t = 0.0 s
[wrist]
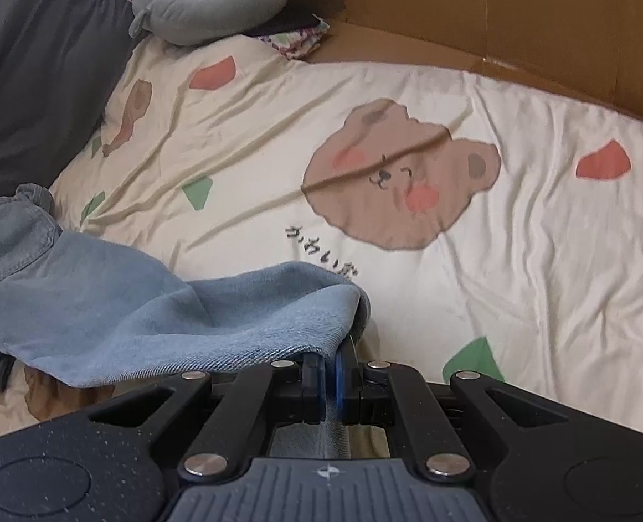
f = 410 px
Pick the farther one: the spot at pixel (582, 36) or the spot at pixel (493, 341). The spot at pixel (582, 36).
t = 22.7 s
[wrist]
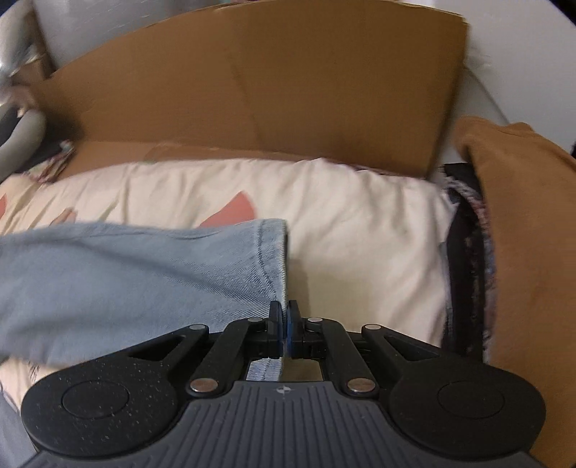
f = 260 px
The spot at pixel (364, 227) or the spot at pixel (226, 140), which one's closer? The spot at pixel (364, 227).
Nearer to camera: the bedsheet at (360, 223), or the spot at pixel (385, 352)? The spot at pixel (385, 352).
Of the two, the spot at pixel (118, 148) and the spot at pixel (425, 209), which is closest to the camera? The spot at pixel (425, 209).
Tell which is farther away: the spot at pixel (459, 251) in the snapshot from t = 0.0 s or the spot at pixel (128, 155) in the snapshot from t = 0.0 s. The spot at pixel (128, 155) in the snapshot from t = 0.0 s.
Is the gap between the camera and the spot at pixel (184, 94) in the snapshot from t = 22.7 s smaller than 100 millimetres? No.
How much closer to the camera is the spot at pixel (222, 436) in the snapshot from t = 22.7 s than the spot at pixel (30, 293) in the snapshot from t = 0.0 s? 375 millimetres.
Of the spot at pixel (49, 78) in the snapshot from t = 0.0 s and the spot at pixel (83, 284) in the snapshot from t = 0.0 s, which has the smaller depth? The spot at pixel (83, 284) in the snapshot from t = 0.0 s.
